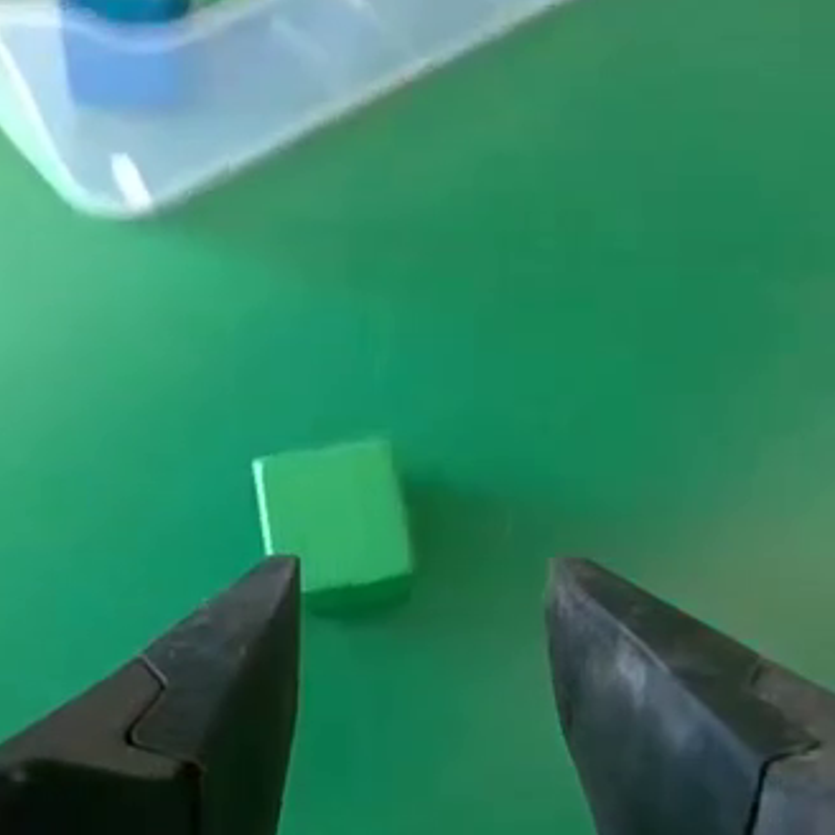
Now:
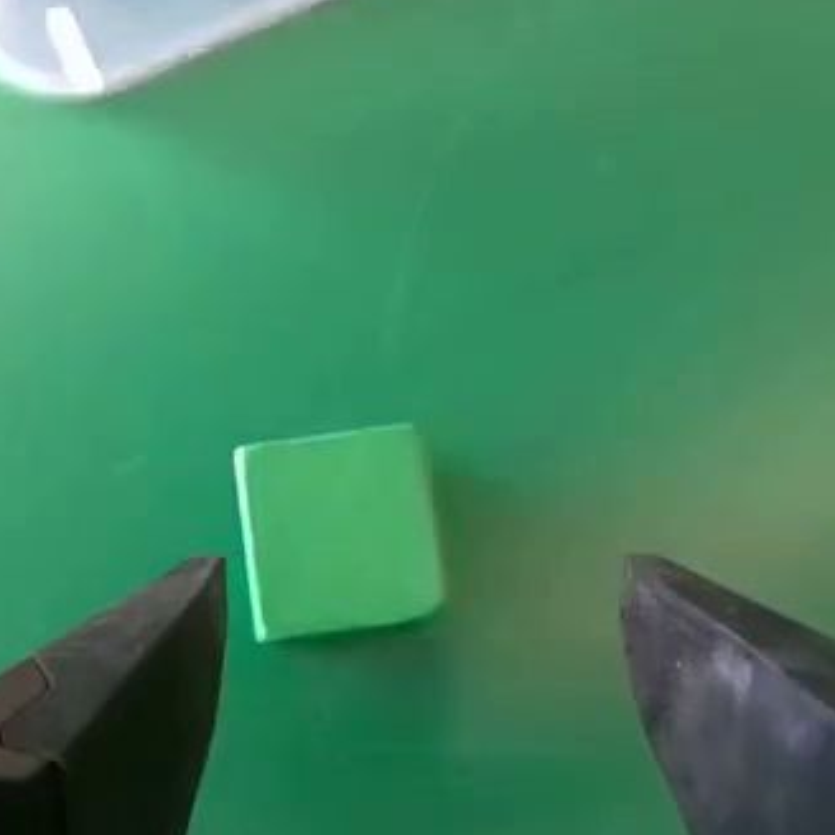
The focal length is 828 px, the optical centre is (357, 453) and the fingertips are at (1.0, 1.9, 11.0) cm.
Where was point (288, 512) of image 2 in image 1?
[290, 502]
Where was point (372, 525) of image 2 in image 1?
[352, 511]
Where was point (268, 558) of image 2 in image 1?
[280, 541]
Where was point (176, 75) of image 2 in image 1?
[209, 195]
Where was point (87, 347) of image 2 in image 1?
[138, 396]
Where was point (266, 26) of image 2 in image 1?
[286, 148]
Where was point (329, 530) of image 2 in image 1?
[320, 515]
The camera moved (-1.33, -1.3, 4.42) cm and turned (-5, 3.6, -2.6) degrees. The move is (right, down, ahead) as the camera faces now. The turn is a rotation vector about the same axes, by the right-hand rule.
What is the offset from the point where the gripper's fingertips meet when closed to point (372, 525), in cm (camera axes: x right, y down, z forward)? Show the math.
In image 1: (352, 511)
Lens distortion: small
Without the rotation = (352, 511) rotated by (5, -3.6, 2.6) degrees = (299, 437)
Disparity in y = 437 - 525 = -88 px
Pixels from centre = 437 - 453 = -16 px
Depth = (focal length * move down - pixels from centre * move ahead) / disparity = (828 * (-1.3) - (-16) * 4.42) / (-88) = (-1076.4 - (-70.72)) / (-88) = -1005.68 / (-88) = 11.4 cm
Right of the camera = (x - centre x) * depth / focal length = (372 - 357) * 11.4 / 828 = 0.2 cm
Down from the camera = (y - centre y) * depth / focal length = (525 - 453) * 11.4 / 828 = 1.0 cm
From the fingertips = (right, down, depth) - fingertips = (0.2, 1.0, 11.4) - (1.0, 1.9, 11.0) = (-0.8, -0.9, 0.4) cm
Would closing now pinch that exact spot? maybe
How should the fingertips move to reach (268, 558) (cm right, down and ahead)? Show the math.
In image 1: (280, 541)
Lens distortion: small
Without the rotation = (280, 541) rotated by (5, -3.6, 2.6) degrees = (225, 464)
Disparity in y = 464 - 558 = -94 px
Pixels from centre = 464 - 453 = 11 px
Depth = (focal length * move down - pixels from centre * move ahead) / disparity = (828 * (-1.3) - 11 * 4.42) / (-94) = (-1076.4 - 48.62) / (-94) = -1125.02 / (-94) = 12.0 cm
Right of the camera = (x - centre x) * depth / focal length = (268 - 357) * 12.0 / 828 = -1.3 cm
Down from the camera = (y - centre y) * depth / focal length = (558 - 453) * 12.0 / 828 = 1.5 cm
From the fingertips = (right, down, depth) - fingertips = (-1.3, 1.5, 12.0) - (1.0, 1.9, 11.0) = (-2.3, -0.4, 1.0) cm
Would closing now pinch that exact spot? maybe
